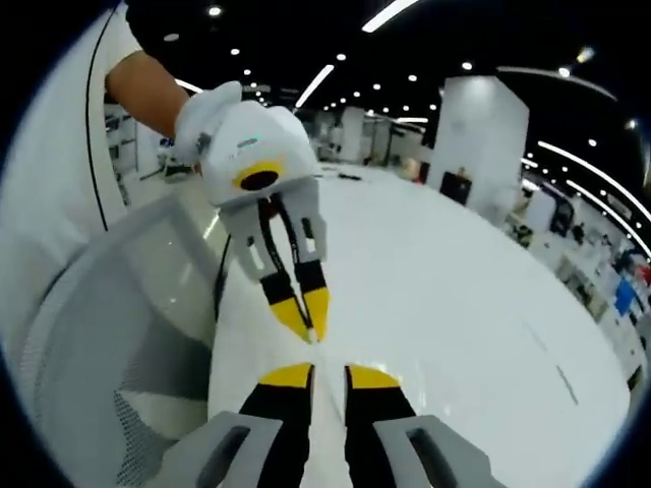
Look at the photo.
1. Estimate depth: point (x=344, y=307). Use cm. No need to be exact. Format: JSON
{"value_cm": 31}
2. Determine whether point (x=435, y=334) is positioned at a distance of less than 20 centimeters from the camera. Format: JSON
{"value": false}
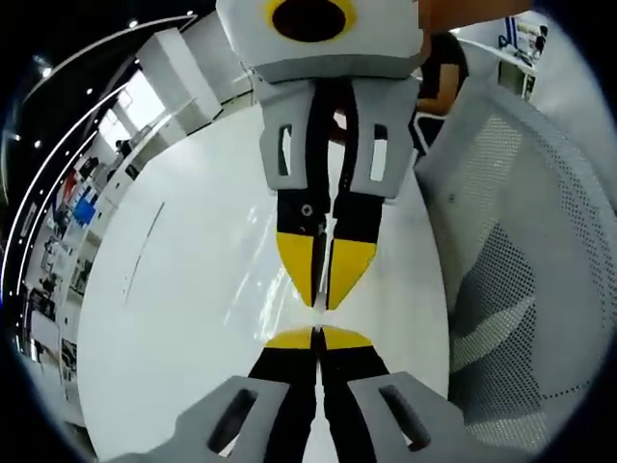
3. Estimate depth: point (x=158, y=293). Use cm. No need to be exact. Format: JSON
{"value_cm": 28}
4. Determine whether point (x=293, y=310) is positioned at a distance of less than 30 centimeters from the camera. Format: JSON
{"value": true}
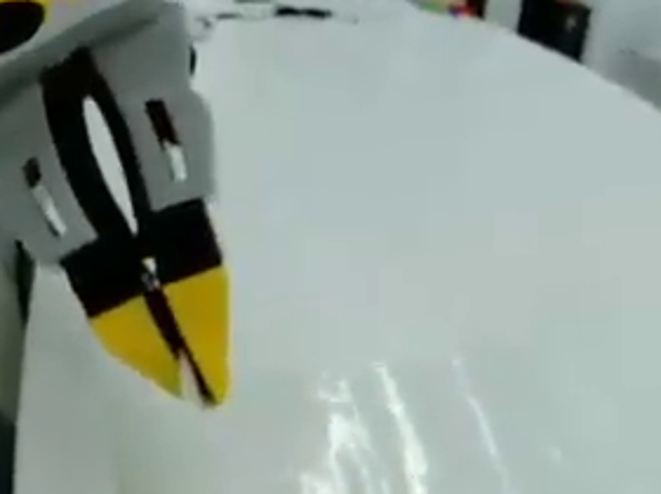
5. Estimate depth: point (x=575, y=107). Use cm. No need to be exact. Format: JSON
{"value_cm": 80}
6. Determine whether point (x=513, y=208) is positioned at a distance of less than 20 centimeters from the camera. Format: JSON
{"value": false}
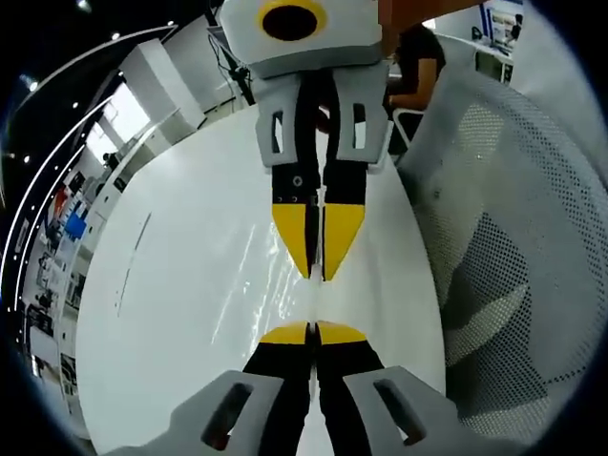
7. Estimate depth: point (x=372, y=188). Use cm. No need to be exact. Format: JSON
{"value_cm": 25}
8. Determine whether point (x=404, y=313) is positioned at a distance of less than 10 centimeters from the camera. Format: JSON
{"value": false}
